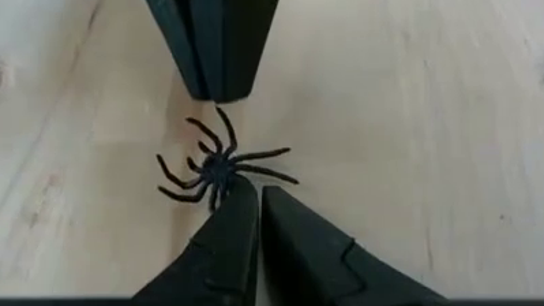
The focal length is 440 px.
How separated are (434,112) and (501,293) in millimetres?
47

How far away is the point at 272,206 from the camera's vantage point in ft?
0.306

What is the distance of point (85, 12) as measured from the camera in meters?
0.144

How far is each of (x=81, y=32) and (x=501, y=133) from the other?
13.0 centimetres

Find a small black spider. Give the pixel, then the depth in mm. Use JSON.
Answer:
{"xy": [218, 164], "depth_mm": 117}

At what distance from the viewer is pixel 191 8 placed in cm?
9.3

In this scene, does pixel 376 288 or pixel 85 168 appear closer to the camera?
pixel 376 288

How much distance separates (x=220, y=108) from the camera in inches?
4.97

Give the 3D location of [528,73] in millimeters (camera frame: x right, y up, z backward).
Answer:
(72, 23, -133)

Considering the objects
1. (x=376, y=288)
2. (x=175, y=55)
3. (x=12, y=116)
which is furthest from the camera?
(x=12, y=116)

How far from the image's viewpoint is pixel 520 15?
0.144m

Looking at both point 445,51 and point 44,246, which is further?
point 445,51

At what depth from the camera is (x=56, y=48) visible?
137 millimetres

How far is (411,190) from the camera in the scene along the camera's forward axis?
11.5cm

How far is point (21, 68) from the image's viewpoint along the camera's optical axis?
0.434 ft

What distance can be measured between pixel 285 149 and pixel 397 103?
0.114 feet

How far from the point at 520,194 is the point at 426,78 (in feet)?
0.128

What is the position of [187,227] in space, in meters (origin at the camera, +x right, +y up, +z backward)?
(-0.021, -0.018, -0.109)
